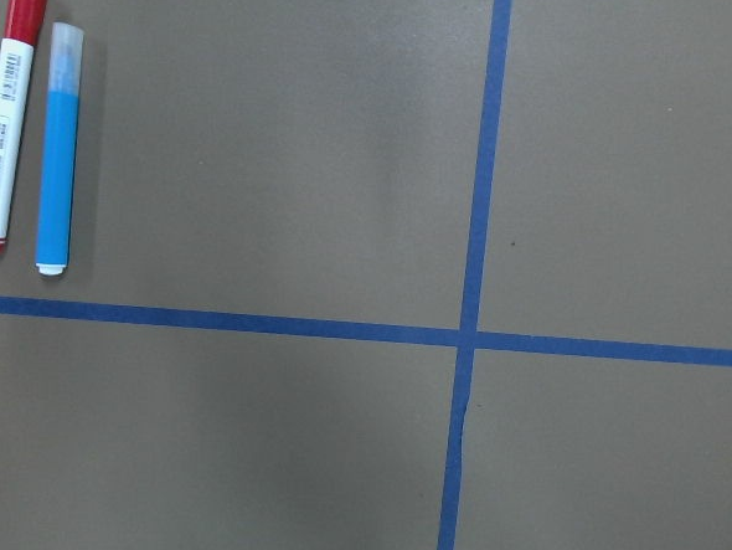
(1) Give me the range from the camera to point (212, 246).
Solution: 324 mm.
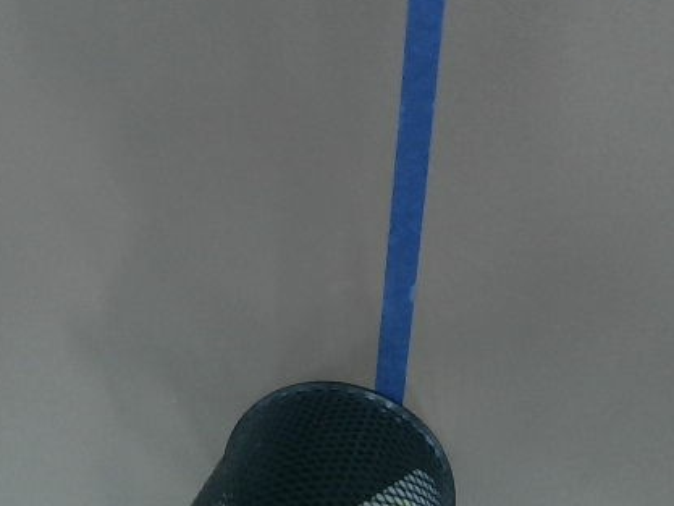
(2) Give me the range from the camera to point (527, 377).
Solution: 234 mm.
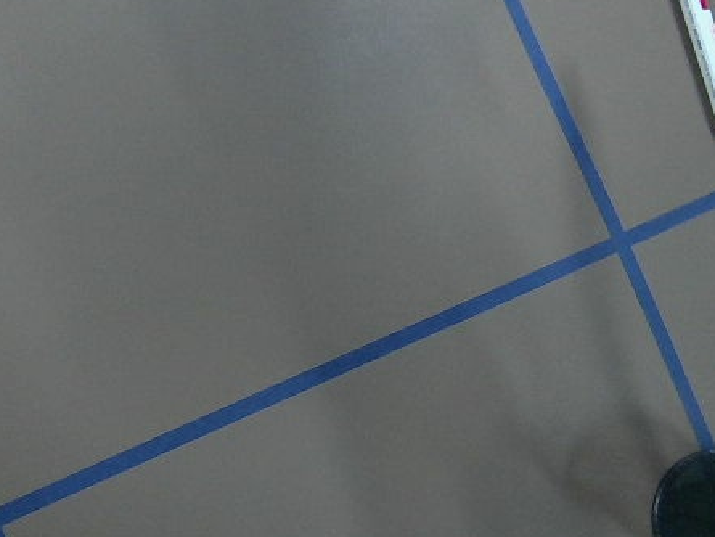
(3) Give me the range from the camera to point (664, 31).
Solution: 505 mm.
